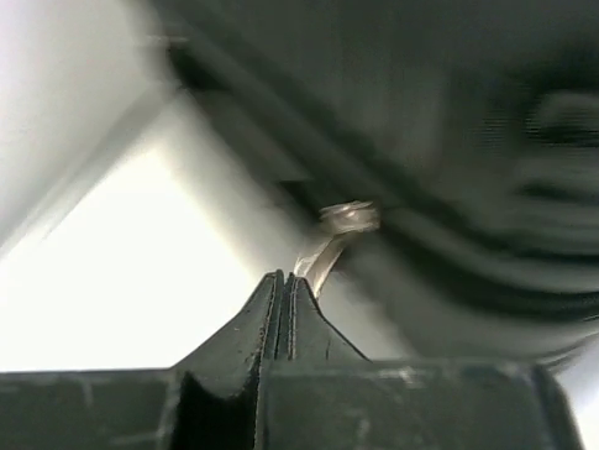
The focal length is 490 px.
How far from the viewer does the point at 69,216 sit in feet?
1.138

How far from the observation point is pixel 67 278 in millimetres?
314

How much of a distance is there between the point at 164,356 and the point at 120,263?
3.04 inches

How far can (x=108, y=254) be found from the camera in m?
0.323

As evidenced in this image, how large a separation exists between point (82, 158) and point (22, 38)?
9.9 cm

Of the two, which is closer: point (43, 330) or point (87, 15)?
point (43, 330)

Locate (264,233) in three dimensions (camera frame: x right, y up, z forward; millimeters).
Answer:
(-23, -5, 321)

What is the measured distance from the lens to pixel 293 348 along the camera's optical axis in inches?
3.50

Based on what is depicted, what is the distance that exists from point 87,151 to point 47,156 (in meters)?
0.031

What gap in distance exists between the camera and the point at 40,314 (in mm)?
299

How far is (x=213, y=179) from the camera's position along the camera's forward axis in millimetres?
356

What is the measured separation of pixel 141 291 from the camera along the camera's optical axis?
0.994 ft

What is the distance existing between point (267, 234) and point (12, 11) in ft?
0.796

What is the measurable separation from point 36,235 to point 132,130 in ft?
0.374

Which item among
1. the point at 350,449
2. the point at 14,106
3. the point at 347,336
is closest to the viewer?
the point at 350,449

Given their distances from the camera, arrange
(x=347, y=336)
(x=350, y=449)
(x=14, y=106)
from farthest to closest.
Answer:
(x=14, y=106) → (x=347, y=336) → (x=350, y=449)

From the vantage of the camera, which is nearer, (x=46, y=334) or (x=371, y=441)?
(x=371, y=441)

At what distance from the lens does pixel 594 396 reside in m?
0.236

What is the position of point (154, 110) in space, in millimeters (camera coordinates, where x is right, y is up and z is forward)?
(-123, 98, 415)

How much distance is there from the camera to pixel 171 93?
0.429 metres

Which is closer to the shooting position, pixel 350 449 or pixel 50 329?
pixel 350 449

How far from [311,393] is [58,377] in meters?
0.018

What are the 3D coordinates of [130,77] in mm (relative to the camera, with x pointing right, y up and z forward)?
(-161, 140, 462)
